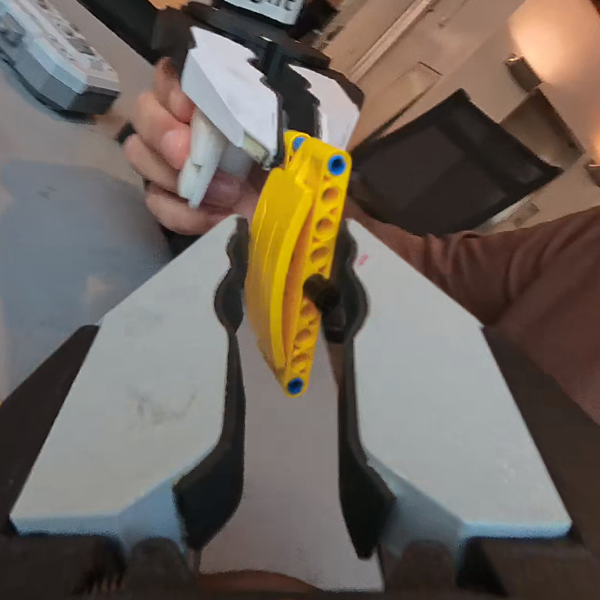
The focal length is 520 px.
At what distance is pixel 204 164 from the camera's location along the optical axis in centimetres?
18.8

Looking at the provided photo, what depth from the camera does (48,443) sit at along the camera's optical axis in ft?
0.243

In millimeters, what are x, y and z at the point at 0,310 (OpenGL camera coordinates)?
(-109, -3, -189)

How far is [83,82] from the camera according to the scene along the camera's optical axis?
1.011ft

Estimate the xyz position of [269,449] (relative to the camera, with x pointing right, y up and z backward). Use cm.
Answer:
(-1.5, -7.0, -25.2)

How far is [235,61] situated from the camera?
0.182 metres

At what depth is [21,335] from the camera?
18.8 centimetres

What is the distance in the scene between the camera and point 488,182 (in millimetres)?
1216

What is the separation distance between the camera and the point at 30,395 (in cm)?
8.1

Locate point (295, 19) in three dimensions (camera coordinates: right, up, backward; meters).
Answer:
(-0.002, 0.146, -0.263)

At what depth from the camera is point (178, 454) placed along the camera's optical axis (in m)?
0.073

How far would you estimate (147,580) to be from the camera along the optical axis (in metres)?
0.059
